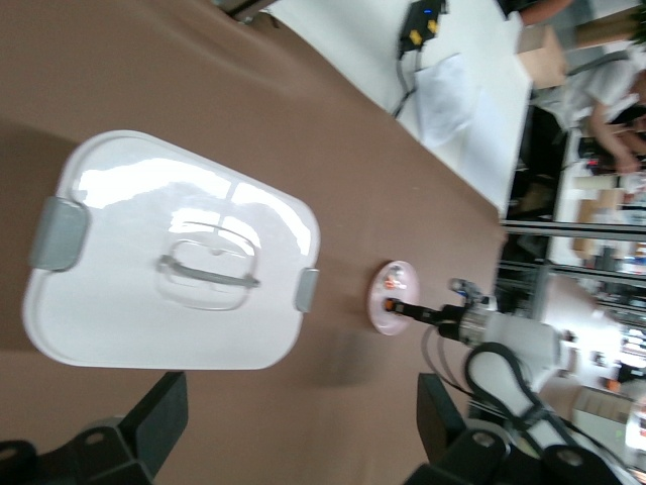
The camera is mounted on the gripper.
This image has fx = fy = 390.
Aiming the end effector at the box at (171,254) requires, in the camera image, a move up.
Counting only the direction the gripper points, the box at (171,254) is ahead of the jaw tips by 0.260m.
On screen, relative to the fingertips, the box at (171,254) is higher.
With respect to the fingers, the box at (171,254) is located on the left.
